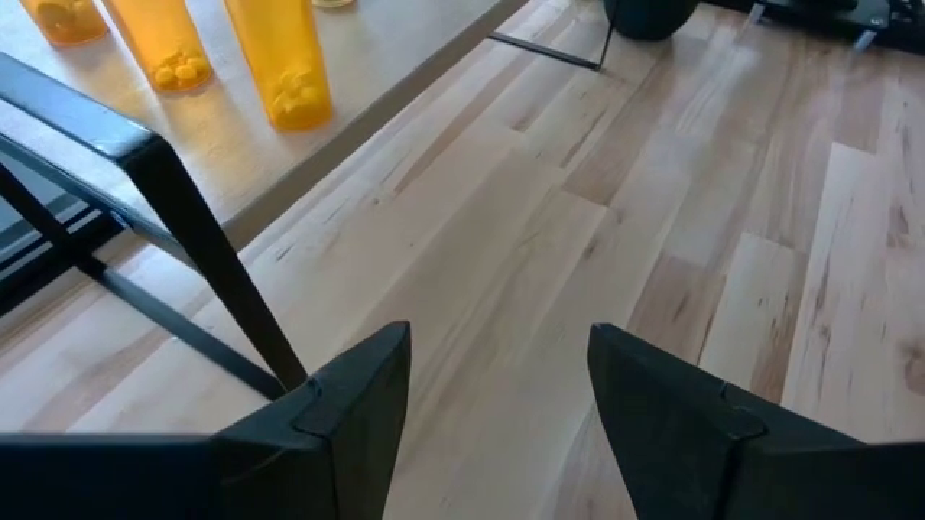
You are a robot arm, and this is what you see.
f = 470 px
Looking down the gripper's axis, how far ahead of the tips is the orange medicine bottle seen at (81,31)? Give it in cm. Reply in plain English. Ignoring sideways offset, the orange medicine bottle seen at (81,31) is ahead of the fingertips along the tool axis by 11.2 cm.
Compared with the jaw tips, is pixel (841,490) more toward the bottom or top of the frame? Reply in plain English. Pixel (841,490) is closer to the bottom edge than the jaw tips.
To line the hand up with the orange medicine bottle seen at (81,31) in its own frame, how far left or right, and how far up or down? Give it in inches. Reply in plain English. The alignment correction needed for the orange medicine bottle seen at (81,31) in the gripper frame is 6.6 in to the left and 3.2 in up.
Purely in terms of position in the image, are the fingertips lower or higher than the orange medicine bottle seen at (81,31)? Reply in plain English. The fingertips are lower in the image.
